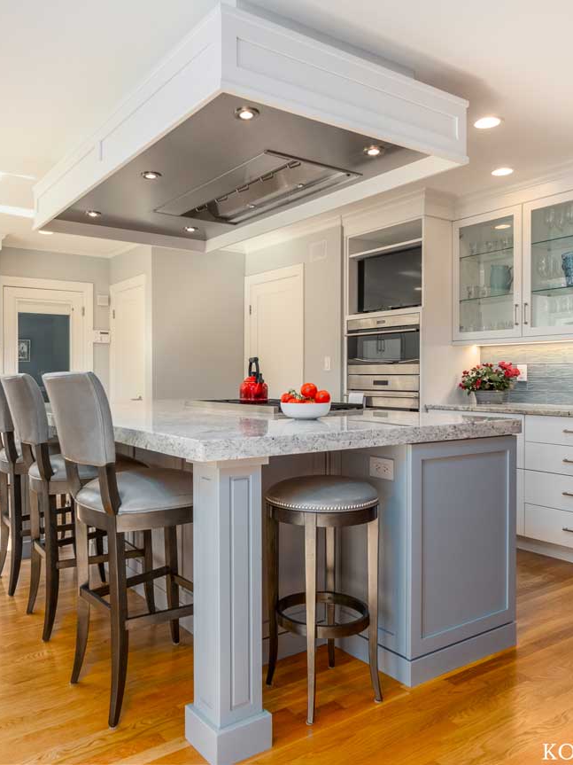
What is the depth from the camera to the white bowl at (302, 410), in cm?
231.8
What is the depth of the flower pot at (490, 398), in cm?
426.6
